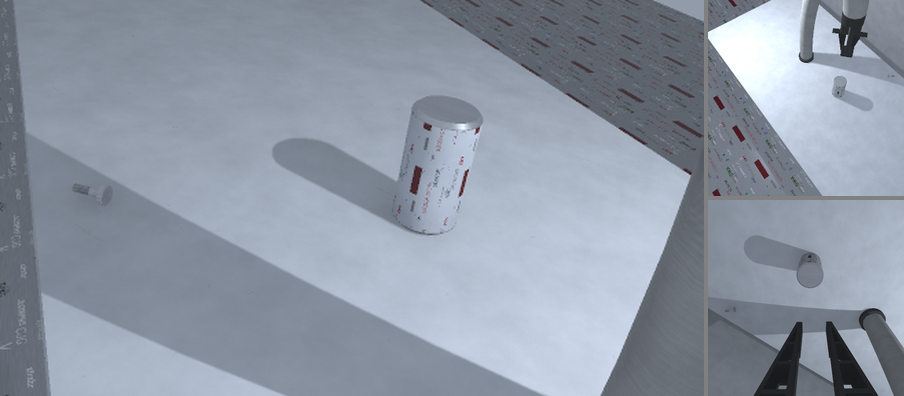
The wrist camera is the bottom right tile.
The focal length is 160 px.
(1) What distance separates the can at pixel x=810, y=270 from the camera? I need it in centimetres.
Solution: I'd estimate 38.8 cm.
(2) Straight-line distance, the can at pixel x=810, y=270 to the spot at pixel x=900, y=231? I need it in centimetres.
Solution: Best guess: 29.2 cm.
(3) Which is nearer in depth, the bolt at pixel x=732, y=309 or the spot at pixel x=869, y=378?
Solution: The bolt at pixel x=732, y=309, I think.
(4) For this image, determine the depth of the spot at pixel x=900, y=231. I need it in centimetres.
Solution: Looks like 45.4 cm.
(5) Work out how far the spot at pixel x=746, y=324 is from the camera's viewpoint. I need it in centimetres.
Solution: It's about 61.4 cm away.
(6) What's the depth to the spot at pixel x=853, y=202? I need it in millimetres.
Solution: Depth: 427 mm.
